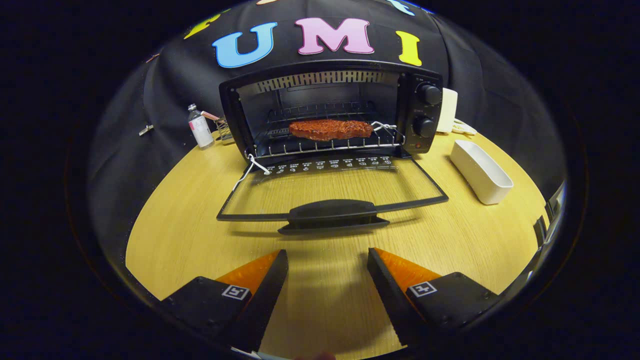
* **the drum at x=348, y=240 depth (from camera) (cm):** Not in view.
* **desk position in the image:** x=450, y=235
